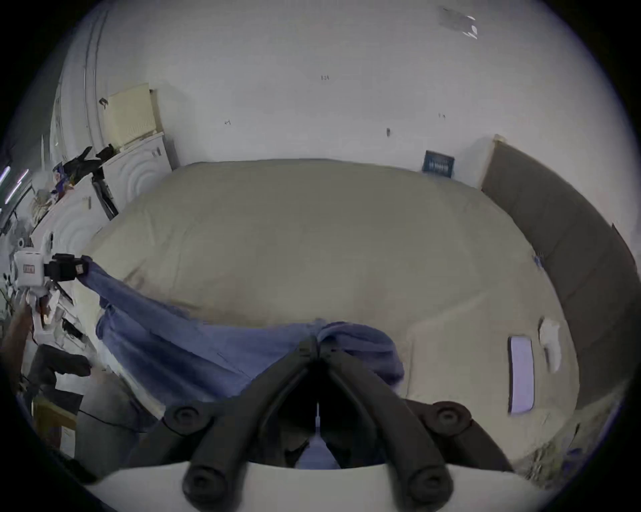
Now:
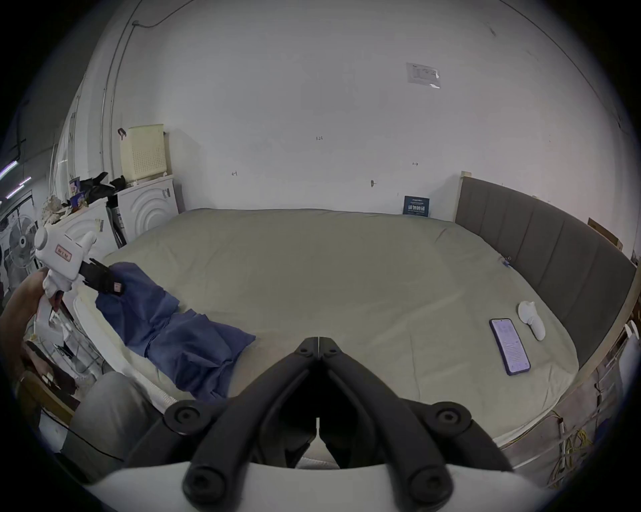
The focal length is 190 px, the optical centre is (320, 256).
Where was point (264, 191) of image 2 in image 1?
[261, 139]
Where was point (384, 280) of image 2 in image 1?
[391, 268]
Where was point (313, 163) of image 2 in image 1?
[318, 107]
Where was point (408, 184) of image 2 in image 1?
[431, 138]
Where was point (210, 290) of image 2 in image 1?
[181, 273]
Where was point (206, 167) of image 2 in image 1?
[197, 118]
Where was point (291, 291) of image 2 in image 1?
[268, 279]
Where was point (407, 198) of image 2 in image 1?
[428, 154]
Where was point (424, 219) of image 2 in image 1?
[447, 183]
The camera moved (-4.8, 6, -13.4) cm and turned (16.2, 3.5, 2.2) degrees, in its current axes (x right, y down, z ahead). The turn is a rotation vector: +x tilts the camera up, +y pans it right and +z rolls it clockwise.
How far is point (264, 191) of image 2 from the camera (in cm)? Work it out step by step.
Match in image 1: (261, 139)
Lens distortion: too large to triangulate
Estimated depth ~ 124.7 cm
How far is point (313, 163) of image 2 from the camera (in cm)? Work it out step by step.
Match in image 1: (318, 107)
Lens distortion: too large to triangulate
Estimated depth ~ 111.3 cm
